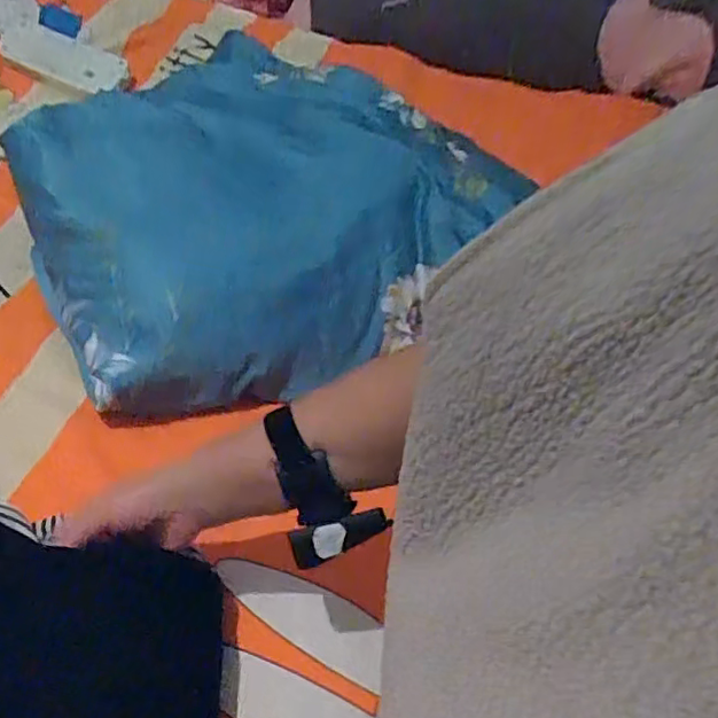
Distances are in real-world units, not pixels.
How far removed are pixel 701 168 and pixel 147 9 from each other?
3.956 feet

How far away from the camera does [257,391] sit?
2.233 feet

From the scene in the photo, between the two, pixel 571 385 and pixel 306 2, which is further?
pixel 306 2

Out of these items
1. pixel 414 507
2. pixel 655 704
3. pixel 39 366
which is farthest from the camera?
pixel 39 366

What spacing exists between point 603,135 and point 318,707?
3.644ft

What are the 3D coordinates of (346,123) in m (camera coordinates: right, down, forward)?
(-0.025, -0.240, 0.790)

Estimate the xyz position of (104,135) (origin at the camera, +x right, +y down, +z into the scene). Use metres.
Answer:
(-0.278, -0.235, 0.746)

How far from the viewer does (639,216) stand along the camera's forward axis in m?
0.22

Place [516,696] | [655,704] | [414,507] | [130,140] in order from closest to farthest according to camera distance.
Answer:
[655,704], [516,696], [414,507], [130,140]

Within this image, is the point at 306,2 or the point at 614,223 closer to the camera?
the point at 614,223

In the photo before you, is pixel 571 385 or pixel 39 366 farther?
pixel 39 366

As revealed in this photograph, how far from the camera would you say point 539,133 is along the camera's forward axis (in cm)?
128.1

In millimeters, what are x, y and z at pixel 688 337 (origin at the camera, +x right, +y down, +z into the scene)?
(84, -3, 210)

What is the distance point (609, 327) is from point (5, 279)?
73.9 cm

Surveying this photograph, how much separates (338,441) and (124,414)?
0.27 metres

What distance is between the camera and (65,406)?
681mm

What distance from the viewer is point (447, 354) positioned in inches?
9.60

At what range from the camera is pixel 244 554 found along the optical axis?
568 mm

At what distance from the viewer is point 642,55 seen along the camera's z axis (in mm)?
1287

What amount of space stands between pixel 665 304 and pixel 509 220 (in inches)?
2.05

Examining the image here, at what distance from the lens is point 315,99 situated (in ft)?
2.64

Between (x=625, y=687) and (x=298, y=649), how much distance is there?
0.37 m

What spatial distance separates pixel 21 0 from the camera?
1091 mm
